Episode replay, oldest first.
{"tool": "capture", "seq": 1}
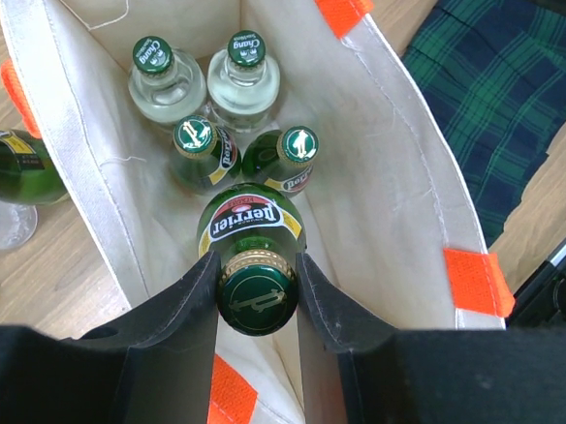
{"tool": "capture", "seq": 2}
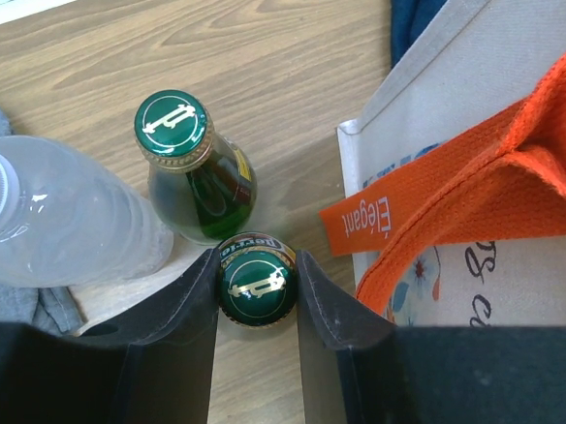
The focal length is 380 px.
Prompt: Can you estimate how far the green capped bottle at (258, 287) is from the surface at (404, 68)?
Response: My estimate is 16.1 cm.

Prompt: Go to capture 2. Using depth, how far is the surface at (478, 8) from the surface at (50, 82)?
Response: Roughly 32.3 cm.

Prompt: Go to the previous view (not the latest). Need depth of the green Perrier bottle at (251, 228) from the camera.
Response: 17.7 cm, roughly.

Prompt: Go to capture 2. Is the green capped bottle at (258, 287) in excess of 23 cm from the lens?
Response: No.

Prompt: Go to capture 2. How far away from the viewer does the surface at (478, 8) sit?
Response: The camera is 14.4 cm from the surface at (478, 8).

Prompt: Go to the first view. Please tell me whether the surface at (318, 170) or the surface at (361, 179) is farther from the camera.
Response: I'd go with the surface at (318, 170).

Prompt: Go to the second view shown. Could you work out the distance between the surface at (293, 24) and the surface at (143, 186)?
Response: It comes to 19.8 cm.

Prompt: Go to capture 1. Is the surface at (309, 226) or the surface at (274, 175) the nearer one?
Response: I'd say the surface at (274, 175).

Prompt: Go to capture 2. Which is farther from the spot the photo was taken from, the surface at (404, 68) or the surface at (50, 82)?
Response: The surface at (50, 82) lies farther out.

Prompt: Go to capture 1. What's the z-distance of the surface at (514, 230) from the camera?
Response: Somewhere near 48.5 cm.

